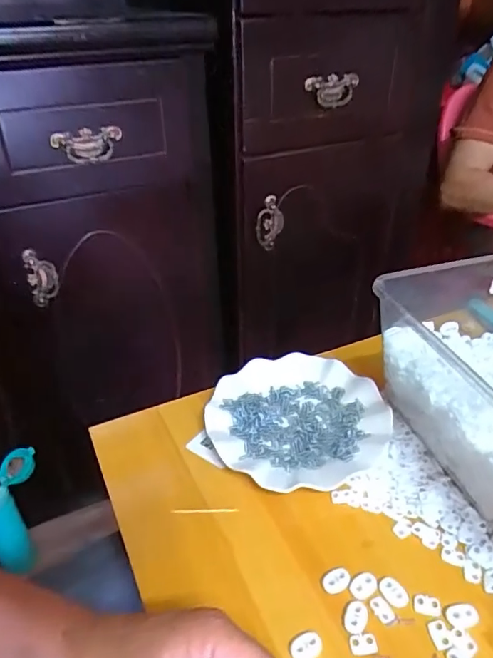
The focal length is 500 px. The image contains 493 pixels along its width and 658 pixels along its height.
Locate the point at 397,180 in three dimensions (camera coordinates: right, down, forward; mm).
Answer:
(256, -252, 848)

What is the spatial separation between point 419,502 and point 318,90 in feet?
1.890

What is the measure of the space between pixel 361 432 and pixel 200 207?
1.492 feet

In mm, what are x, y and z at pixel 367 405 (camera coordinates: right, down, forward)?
(129, 81, 527)

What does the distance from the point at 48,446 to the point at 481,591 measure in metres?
0.737

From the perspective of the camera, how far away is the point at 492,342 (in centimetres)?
55.3

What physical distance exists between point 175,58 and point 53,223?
0.273m

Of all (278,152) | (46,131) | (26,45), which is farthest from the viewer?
(278,152)

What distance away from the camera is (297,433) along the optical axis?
0.509 m

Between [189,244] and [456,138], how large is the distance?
0.657 metres

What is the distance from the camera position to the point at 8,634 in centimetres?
28.7

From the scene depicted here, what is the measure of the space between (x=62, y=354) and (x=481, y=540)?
660mm

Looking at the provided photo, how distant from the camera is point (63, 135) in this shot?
25.15 inches

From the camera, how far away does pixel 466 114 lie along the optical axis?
3.543ft

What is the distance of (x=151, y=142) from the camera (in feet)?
2.307

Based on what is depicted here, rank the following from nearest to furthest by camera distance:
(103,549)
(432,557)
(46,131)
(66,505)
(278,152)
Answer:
1. (432,557)
2. (103,549)
3. (46,131)
4. (278,152)
5. (66,505)

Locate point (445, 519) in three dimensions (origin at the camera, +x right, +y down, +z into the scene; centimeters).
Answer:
(17.1, 16.3, 42.4)

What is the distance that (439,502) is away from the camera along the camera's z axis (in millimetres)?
436

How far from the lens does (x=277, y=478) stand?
45.5cm

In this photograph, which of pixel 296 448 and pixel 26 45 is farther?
pixel 26 45

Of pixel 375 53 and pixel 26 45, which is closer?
pixel 26 45

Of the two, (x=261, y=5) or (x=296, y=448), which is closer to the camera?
(x=296, y=448)

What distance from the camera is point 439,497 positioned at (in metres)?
0.441
